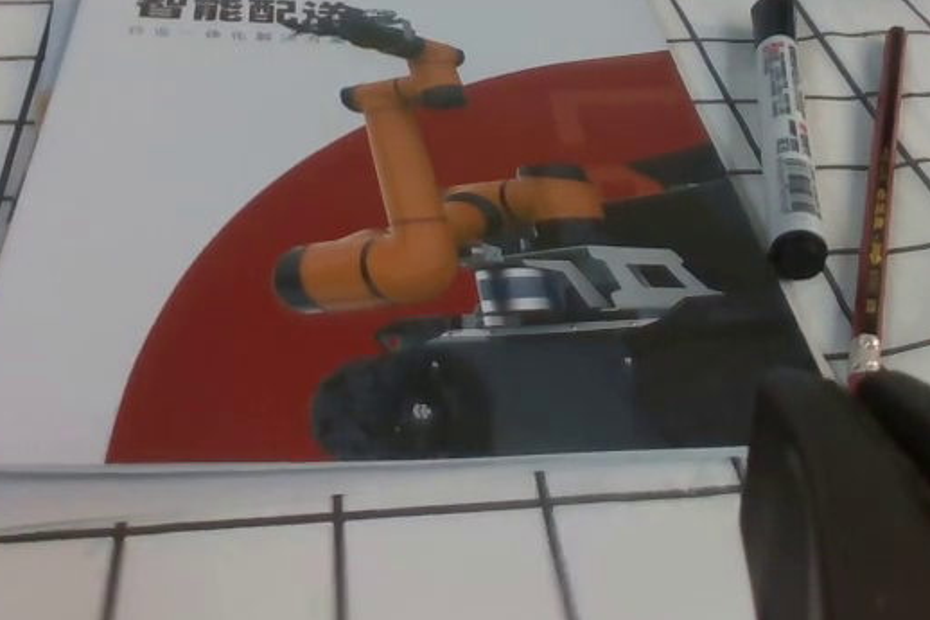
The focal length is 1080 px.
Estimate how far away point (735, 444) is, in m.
0.263
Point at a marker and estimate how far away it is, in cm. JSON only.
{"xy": [790, 132], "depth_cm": 34.4}
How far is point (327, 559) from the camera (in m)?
0.238
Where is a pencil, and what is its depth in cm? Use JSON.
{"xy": [877, 200], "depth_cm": 33.4}
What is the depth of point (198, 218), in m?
0.315
